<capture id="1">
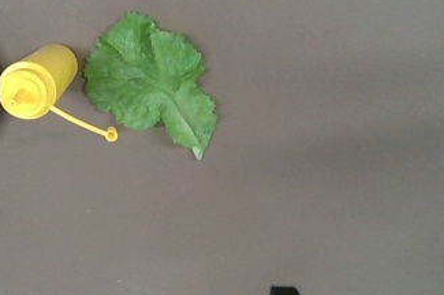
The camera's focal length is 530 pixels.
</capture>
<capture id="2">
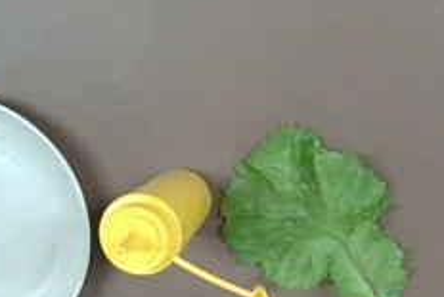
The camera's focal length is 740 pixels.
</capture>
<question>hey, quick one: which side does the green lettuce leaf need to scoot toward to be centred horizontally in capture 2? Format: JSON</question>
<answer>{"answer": "left"}</answer>
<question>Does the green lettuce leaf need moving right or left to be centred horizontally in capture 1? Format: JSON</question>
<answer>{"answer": "right"}</answer>
